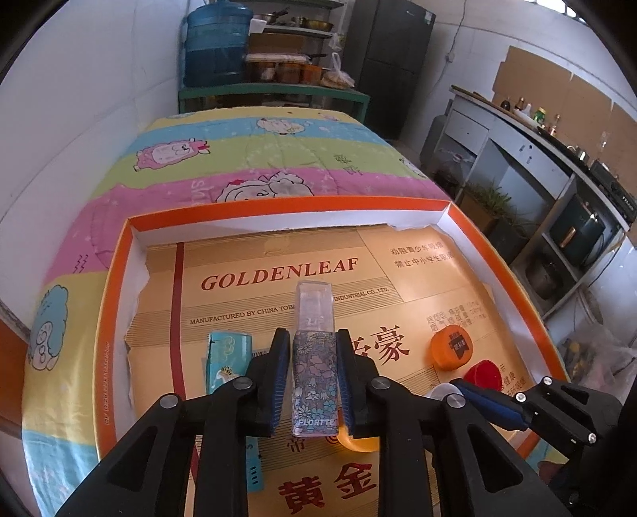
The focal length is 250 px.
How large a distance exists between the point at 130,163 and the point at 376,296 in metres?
0.358

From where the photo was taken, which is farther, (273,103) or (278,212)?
(273,103)

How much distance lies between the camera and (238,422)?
0.062 m

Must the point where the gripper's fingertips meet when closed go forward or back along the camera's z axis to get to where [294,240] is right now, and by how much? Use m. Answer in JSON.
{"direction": "forward", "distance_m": 0.058}

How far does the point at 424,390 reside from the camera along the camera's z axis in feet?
0.410

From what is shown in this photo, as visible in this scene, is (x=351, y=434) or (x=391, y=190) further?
(x=391, y=190)

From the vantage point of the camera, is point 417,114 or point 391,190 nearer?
point 391,190

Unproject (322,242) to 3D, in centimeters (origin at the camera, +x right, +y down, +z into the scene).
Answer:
(0.7, -2.3, 19.1)

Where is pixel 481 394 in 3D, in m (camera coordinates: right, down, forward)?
(0.092, 0.067, 0.100)

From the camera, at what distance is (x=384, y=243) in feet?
0.676

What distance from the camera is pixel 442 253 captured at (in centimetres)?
21.1

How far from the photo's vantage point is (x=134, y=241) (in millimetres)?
142

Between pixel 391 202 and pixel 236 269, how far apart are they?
143 millimetres

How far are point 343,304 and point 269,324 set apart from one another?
0.048m

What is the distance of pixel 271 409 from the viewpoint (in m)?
0.071

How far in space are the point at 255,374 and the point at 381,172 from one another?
0.313 meters

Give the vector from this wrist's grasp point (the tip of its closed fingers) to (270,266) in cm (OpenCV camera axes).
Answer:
(-2.9, -3.9, 3.7)

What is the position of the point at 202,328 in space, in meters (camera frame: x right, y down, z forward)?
(-0.063, 0.032, 0.127)

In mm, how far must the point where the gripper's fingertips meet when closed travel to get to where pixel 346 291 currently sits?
45

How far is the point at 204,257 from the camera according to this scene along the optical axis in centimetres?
16.3

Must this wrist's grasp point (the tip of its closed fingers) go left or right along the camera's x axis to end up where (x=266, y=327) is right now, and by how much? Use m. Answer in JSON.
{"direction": "left", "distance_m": 0.027}

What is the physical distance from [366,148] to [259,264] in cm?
31.8

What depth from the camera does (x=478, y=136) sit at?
0.940m

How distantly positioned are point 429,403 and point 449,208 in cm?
22.0

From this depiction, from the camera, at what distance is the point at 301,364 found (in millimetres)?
106

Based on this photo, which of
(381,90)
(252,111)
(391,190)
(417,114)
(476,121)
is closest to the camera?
(391,190)

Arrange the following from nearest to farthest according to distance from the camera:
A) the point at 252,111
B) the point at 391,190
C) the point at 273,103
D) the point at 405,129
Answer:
the point at 391,190, the point at 252,111, the point at 273,103, the point at 405,129
